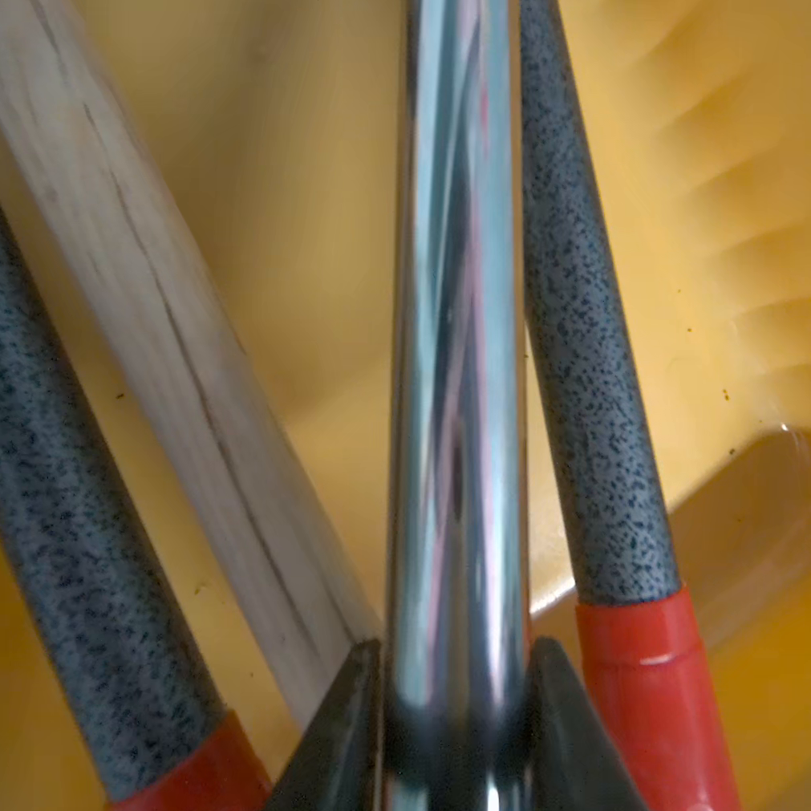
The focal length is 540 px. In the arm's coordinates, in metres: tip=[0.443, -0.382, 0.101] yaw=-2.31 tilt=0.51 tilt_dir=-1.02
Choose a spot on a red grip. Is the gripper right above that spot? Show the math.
Red grip: pixel (646, 662)
Going straight down, the gripper lands at: (450, 682)
Gap right in the image ≈ 0.040 m
Gap up in the image ≈ -0.002 m
Image right, in the arm's axes = (cos(yaw), sin(yaw)) = (cos(-2.31), sin(-2.31)) = (-0.674, -0.739)
Image up, in the arm's axes = (-sin(yaw), cos(yaw)) = (0.739, -0.674)
Move = gap right * image right + gap up * image up = 0.040 * (-0.674, -0.739) + (-0.002) * (0.739, -0.674) = (-0.028, -0.028) m
Goal = tip + move = (0.443, -0.382) + (-0.028, -0.028) = (0.415, -0.410) m
Distance to move = sqrt((-0.028)^2 + (-0.028)^2) = 0.040 m
Lined up (within 0.02 m)? 0.040 >= 0.02, so no
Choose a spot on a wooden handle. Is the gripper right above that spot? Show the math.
Wooden handle: pixel (84, 160)
Going straight down, the gripper lands at: (450, 682)
Gap right in the image ≈ -0.076 m
Gap up in the image ≈ 0.095 m
Image right, in the arm's axes = (cos(yaw), sin(yaw)) = (cos(-2.31), sin(-2.31)) = (-0.674, -0.739)
Image up, in the arm's axes = (-sin(yaw), cos(yaw)) = (0.739, -0.674)
Move = gap right * image right + gap up * image up = -0.076 * (-0.674, -0.739) + 0.095 * (0.739, -0.674) = (0.121, -0.008) m
Goal = tip + move = (0.443, -0.382) + (0.121, -0.008) = (0.564, -0.390) m
Distance to move = sqrt(0.121^2 + (-0.008)^2) = 0.121 m
Lined up (within 0.02 m)? 0.121 >= 0.02, so no
